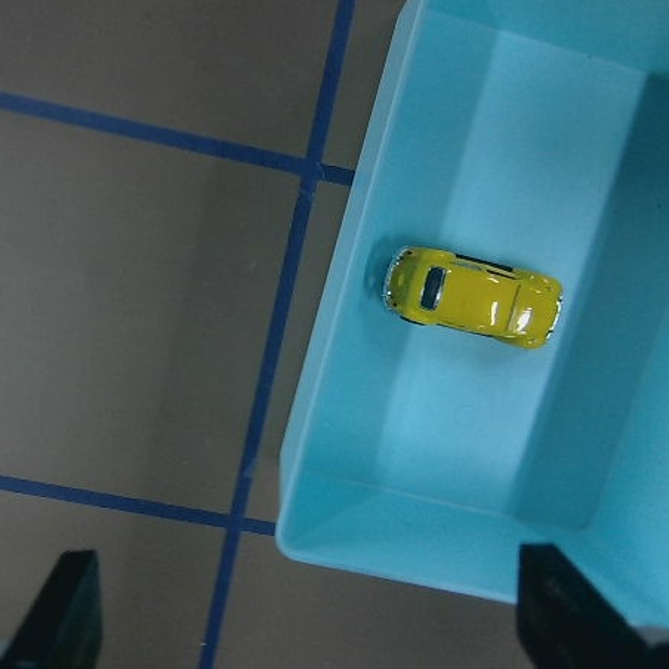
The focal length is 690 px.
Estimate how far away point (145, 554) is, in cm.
48.7
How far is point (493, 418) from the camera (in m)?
0.470
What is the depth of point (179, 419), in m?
0.470
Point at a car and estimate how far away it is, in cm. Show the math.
Position in the image: (443, 287)
Endpoints: (385, 277), (559, 315)
Size in pixels = sqrt((559 - 385)^2 + (315 - 277)^2) = 178 px
Actual size ≈ 10.8 cm
Depth = focal length * actual size / size in pixels = 690 * 10.8 / 178 = 41.9 cm
